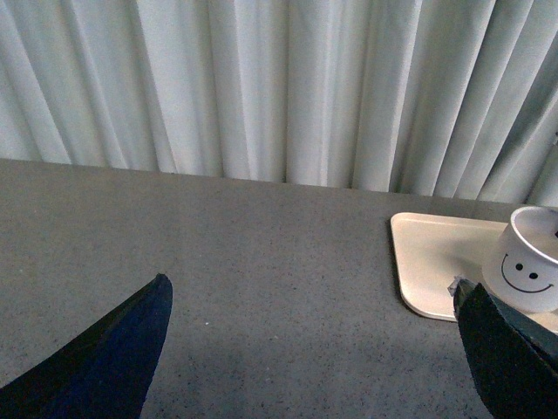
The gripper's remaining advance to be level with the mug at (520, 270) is 21.0 cm.
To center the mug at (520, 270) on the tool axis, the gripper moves 24.8 cm right and 16.5 cm down.
